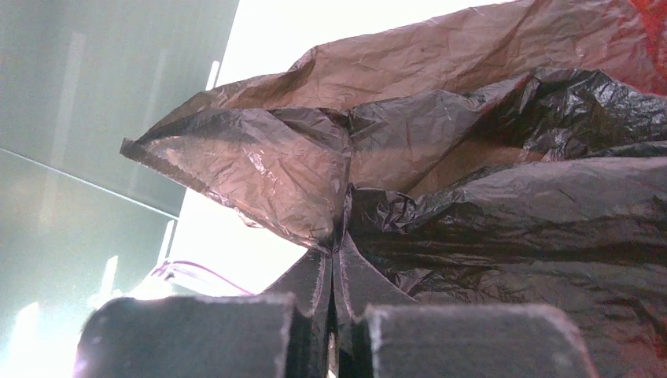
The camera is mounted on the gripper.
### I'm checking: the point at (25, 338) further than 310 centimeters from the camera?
nope

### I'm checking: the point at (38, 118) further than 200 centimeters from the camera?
nope

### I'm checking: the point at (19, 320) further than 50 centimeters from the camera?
yep

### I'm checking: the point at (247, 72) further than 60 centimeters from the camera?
yep

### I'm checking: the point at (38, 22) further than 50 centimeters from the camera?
yep

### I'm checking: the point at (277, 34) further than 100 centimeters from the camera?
nope

